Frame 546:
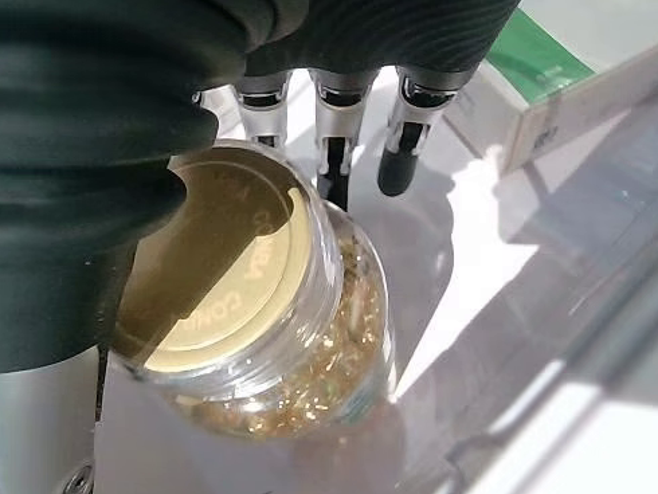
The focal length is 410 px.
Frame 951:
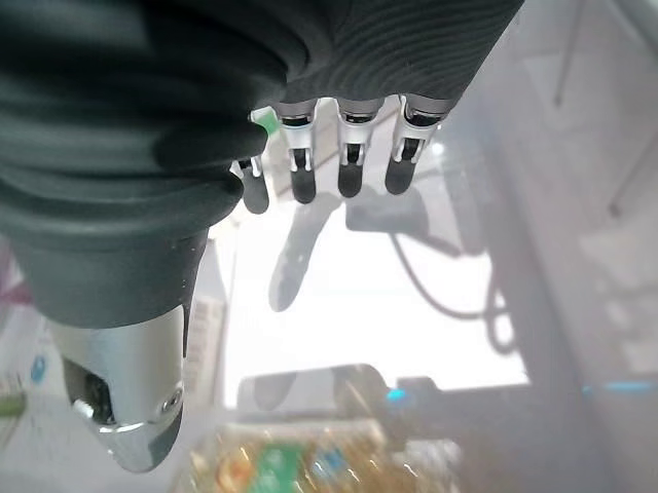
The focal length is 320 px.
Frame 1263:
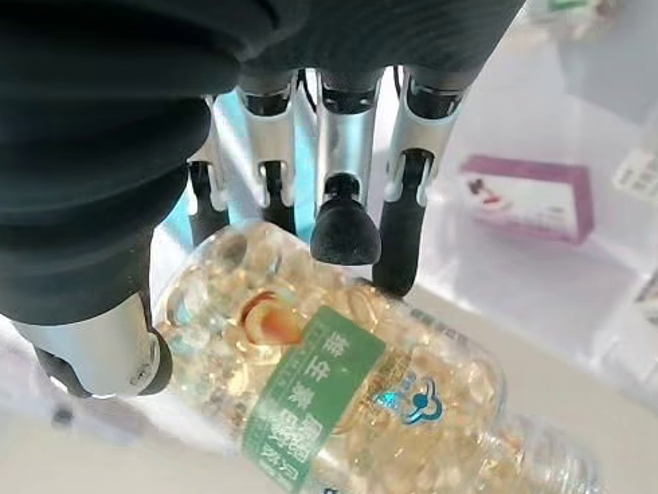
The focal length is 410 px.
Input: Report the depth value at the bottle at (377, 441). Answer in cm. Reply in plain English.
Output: I'd estimate 8.7 centimetres.
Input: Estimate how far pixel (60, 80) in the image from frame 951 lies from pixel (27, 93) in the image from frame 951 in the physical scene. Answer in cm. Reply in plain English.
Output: It comes to 0.5 centimetres.
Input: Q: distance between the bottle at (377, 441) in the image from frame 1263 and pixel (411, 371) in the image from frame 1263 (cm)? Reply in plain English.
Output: Best guess: 1.7 centimetres.
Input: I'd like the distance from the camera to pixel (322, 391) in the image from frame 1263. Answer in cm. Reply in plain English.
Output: Its depth is about 8.9 centimetres.
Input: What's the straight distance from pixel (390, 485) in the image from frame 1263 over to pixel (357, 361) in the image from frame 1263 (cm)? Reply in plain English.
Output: Approximately 2.6 centimetres.
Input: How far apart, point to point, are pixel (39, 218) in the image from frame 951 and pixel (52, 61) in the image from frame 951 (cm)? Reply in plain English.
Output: Close to 2.4 centimetres.
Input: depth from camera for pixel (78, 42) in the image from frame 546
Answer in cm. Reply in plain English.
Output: Looks like 3.9 centimetres.
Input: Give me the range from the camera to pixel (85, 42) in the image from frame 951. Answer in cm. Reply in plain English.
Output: That's 3.9 centimetres.
